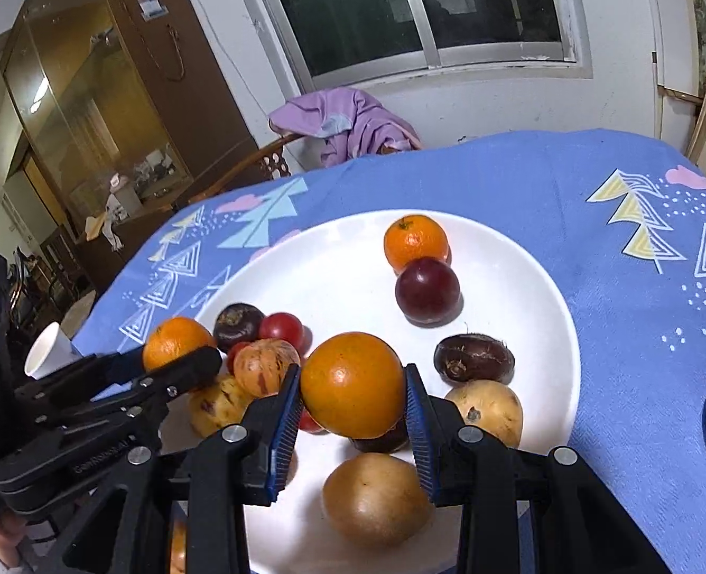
(1) camera to pixel (501, 251) distance pls
Give it in cm.
Solution: about 19.6 centimeters
(2) How far does pixel (442, 336) lie from the point of view of this shot? Give it in cm.
Solution: about 19.5 centimeters
(3) From the camera, how far is pixel (296, 307)? Give it in cm.
Solution: about 25.2 centimeters
(4) How long would a straight line from pixel (296, 307) to pixel (399, 390) be? Give it in cm.
Solution: about 15.9 centimeters
(5) Identify the one closer to the camera: pixel (280, 167) or pixel (215, 374).
Solution: pixel (215, 374)
